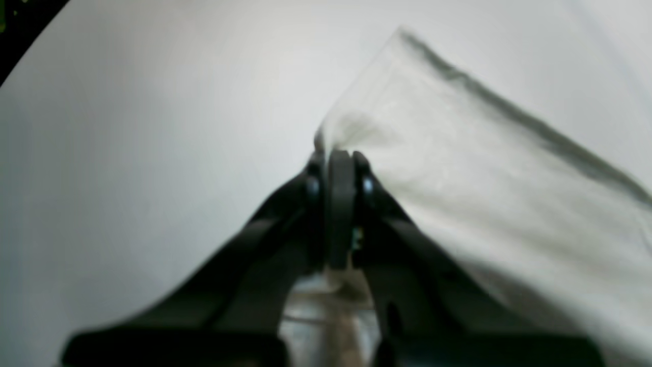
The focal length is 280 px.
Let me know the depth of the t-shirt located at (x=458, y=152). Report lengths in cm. 16.6 centimeters
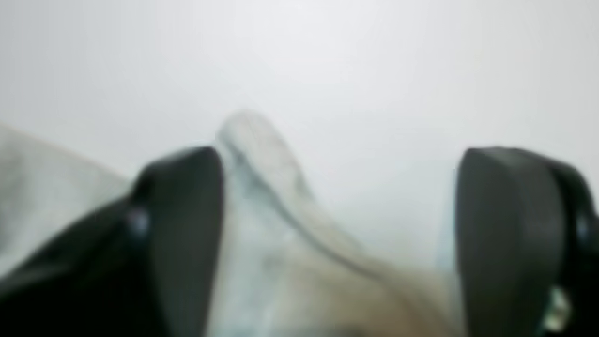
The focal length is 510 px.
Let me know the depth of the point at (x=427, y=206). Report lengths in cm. 12.4 centimeters
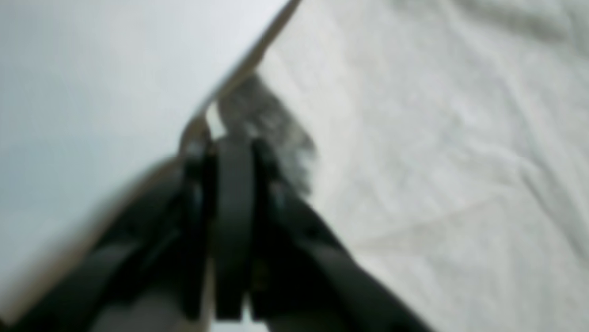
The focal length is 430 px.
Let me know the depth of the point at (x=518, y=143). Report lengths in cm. 19.6 centimeters
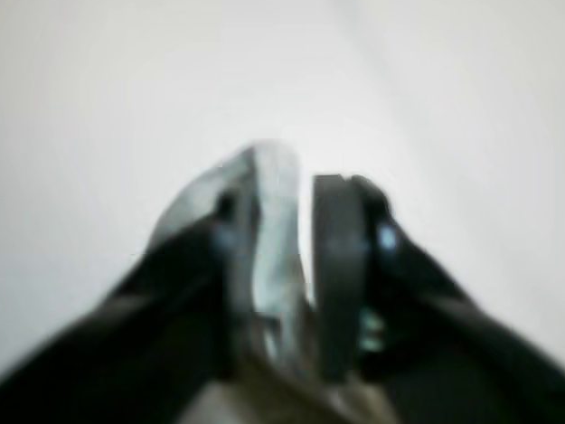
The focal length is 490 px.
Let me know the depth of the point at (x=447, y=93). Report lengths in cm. 27.1 centimeters
